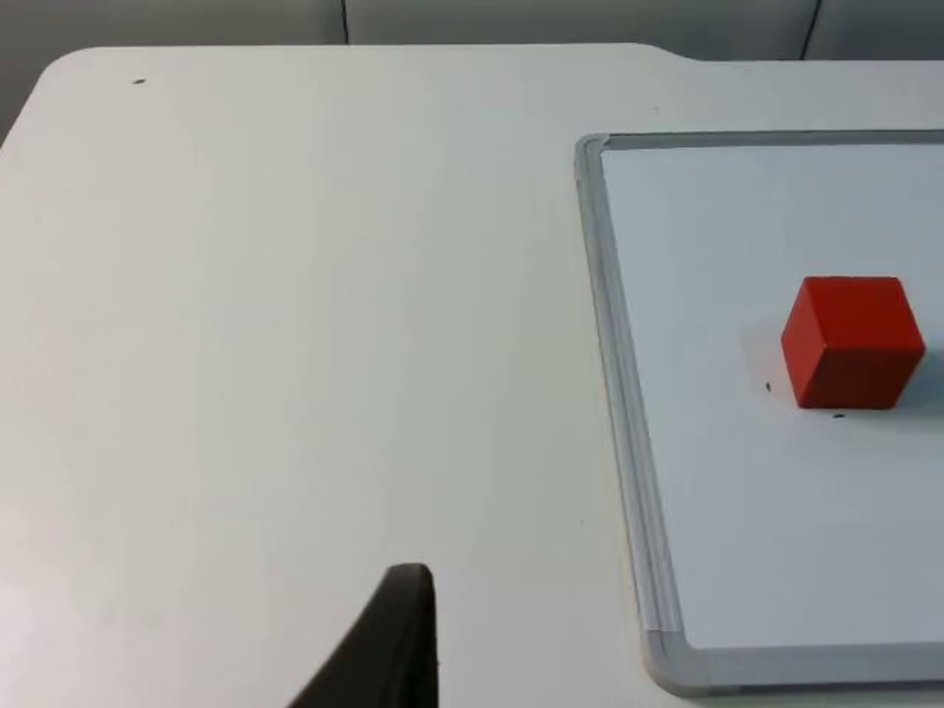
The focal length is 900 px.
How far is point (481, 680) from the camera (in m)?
0.393
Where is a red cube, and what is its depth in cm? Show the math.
Pixel: (853, 345)
Edge pixels: (853, 278), (853, 407)
Apparent size = 407 - 278 = 129 px
True size ≈ 6.8 cm
Distance from the camera = focal length × true size / apparent size = 900 × 6.8 / 129 = 47.4 cm
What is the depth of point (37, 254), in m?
0.571
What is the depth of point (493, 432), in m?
0.481
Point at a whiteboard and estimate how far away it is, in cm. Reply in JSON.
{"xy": [804, 515], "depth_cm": 44.4}
